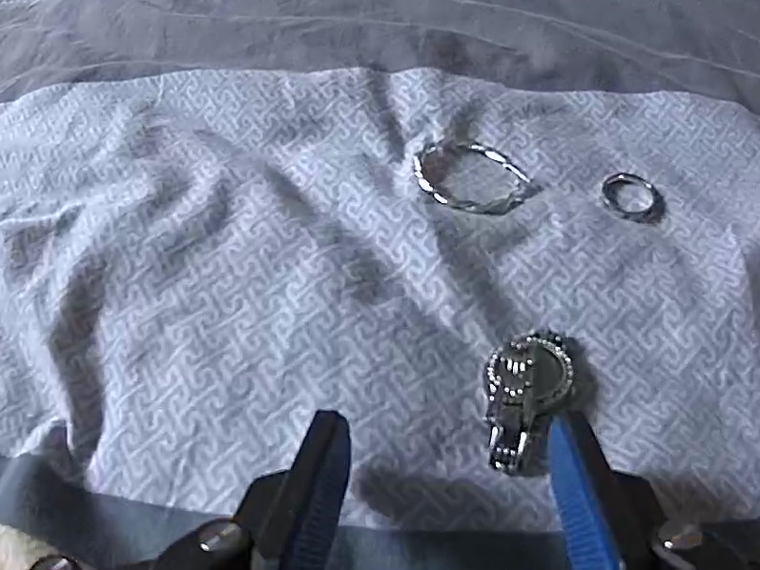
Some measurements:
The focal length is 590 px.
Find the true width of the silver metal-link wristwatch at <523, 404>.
Around 0.023 m.
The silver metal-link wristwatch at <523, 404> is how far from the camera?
Around 0.149 m.
